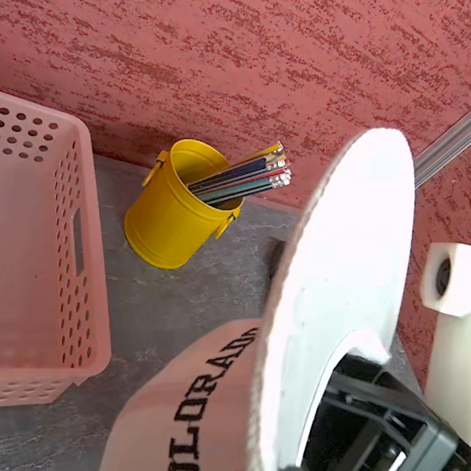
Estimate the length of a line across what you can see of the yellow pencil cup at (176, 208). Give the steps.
Actual size ≈ 14.5 cm
Edge pixels: (136, 252), (224, 157)
Size in the image = √((224 - 136)² + (252 - 157)²) = 129 px
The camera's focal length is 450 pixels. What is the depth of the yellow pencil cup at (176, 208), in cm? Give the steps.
Depth = focal length × actual size / size in the image = 450 × 14.5 / 129 = 50.6 cm
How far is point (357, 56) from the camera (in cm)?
59.7
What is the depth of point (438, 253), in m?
0.236
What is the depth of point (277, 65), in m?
0.568
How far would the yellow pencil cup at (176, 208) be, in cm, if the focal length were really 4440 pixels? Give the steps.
Depth = focal length × actual size / size in the image = 4440 × 14.5 / 129 = 499.1 cm
